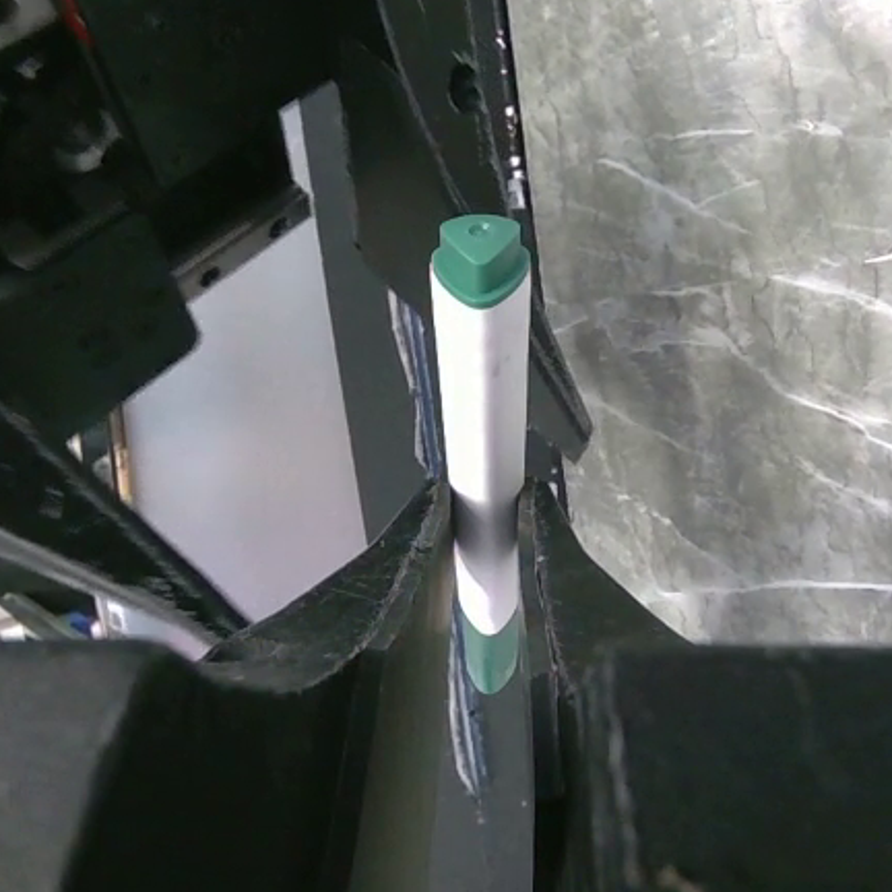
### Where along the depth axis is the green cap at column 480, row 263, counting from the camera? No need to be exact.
10cm.

